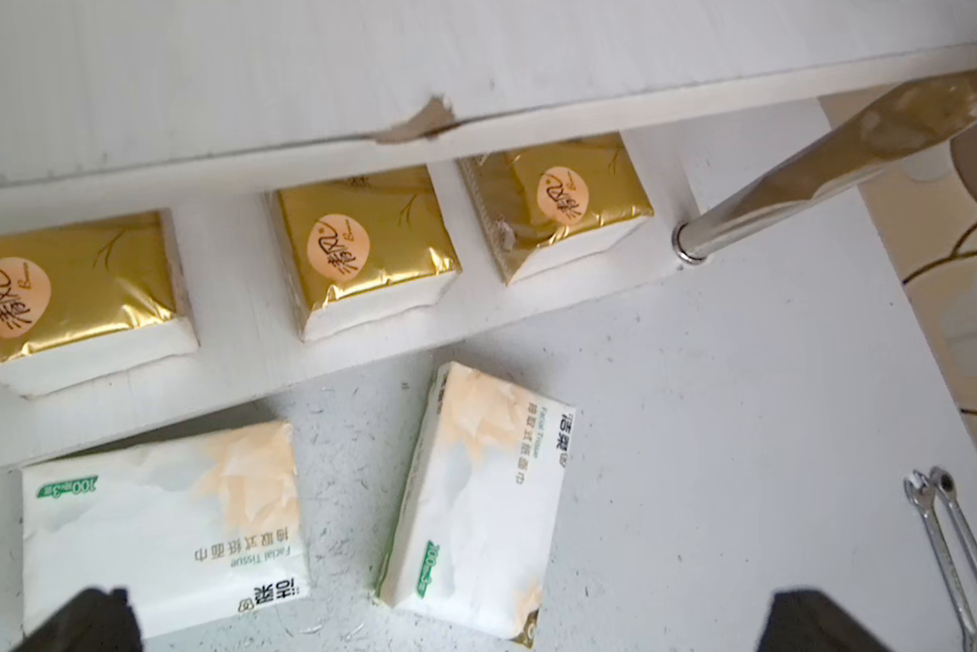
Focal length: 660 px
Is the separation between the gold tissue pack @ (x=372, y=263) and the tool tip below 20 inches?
Yep.
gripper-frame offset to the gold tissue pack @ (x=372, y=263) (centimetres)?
Left by 3.9 centimetres; down by 6.5 centimetres; forward by 22.3 centimetres.
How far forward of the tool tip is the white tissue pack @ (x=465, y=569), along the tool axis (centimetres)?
Approx. 19.5 centimetres.
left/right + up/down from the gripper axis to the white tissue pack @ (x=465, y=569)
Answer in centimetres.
Right by 0.8 centimetres; down by 23.2 centimetres.
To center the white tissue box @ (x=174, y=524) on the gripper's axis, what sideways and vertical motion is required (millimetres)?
Left by 141 millimetres; down by 182 millimetres.
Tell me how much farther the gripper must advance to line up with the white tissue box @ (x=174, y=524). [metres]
Approx. 0.180 metres.
